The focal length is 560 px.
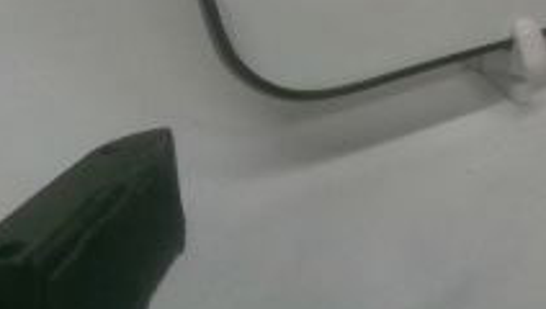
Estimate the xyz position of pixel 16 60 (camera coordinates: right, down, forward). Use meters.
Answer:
(-0.103, -0.039, 0.247)

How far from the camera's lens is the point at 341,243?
0.605 feet

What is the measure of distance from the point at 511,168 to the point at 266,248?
0.098 m

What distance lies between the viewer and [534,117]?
0.730ft

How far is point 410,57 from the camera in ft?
0.616

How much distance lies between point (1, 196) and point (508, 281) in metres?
0.166

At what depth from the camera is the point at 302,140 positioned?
0.706 feet

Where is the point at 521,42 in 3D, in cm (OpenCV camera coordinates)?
(9.4, -4.2, 19.8)

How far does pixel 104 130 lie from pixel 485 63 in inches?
6.23

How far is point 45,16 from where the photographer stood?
269mm

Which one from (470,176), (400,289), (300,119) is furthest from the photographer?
(300,119)

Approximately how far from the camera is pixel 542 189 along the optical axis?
197 millimetres

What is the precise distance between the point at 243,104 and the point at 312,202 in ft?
0.183

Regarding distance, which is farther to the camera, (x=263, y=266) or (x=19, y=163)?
(x=19, y=163)

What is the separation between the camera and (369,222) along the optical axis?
0.189m

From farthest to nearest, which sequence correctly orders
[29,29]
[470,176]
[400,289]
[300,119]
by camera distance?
1. [29,29]
2. [300,119]
3. [470,176]
4. [400,289]

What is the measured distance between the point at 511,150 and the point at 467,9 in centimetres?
5.9

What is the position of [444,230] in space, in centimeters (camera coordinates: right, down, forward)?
(5.8, 2.6, 18.6)

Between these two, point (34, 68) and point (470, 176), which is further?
point (34, 68)

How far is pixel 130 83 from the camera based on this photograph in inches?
9.35

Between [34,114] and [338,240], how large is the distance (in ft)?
0.407

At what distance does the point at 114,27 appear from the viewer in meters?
0.263

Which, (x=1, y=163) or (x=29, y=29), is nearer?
(x=1, y=163)
